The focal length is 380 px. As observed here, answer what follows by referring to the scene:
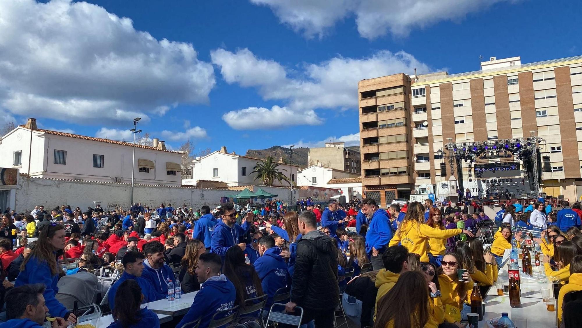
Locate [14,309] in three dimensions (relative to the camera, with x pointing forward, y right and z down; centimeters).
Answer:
(296, -215, 113)

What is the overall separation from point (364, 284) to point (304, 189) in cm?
4271

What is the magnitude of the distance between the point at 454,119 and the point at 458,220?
38.7m

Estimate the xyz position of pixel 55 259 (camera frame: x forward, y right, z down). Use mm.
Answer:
(4133, -2558, 1029)

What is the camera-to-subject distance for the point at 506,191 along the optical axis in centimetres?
3247

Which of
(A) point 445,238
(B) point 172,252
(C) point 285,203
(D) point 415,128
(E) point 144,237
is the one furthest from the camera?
(D) point 415,128

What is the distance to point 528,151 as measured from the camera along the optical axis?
34312 millimetres

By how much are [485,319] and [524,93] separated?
167 feet

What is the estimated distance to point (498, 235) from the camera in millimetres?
6926

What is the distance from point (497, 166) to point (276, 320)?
38736 millimetres

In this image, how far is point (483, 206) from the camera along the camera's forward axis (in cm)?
2241

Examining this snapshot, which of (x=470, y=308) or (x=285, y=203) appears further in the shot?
(x=285, y=203)

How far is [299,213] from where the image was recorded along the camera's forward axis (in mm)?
4113

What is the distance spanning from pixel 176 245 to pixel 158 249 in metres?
3.17

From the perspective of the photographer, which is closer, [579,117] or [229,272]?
[229,272]

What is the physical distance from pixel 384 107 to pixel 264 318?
49002 mm

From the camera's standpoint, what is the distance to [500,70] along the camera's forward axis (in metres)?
47.2

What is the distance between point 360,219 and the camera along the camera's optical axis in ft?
30.1

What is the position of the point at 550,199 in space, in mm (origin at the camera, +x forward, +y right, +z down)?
(30156, 20527, 2786)

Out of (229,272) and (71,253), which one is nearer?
(229,272)

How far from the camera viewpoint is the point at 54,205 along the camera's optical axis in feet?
77.0

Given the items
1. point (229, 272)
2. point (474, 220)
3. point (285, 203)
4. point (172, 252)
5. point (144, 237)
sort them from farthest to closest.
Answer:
point (285, 203)
point (474, 220)
point (144, 237)
point (172, 252)
point (229, 272)

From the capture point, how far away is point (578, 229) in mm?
6711
